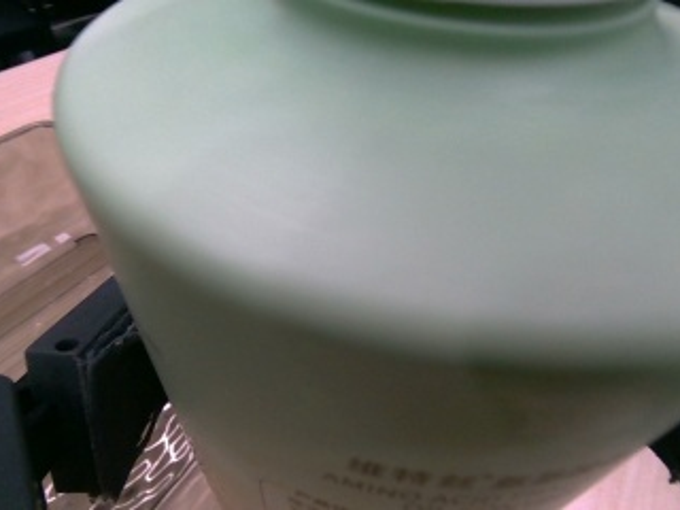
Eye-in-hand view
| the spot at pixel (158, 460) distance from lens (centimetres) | 19.1 |
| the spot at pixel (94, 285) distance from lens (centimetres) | 25.3 |
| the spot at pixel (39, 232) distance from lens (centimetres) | 25.2 |
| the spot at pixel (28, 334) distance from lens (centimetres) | 22.8 |
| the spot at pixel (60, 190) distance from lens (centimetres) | 24.9 |
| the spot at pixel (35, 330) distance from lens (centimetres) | 23.0 |
